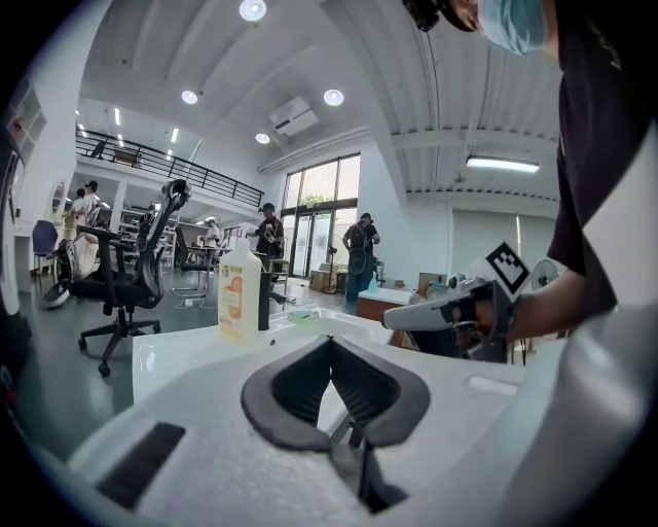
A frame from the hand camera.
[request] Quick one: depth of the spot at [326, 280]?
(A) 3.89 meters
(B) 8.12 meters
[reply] A
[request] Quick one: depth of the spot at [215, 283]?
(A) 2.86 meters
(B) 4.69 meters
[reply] A
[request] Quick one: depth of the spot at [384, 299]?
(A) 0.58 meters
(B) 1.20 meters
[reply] B
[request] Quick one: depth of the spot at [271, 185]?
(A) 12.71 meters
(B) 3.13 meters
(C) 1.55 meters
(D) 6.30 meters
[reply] D
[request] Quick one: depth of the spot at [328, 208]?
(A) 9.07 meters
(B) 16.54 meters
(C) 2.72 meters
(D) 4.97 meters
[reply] D
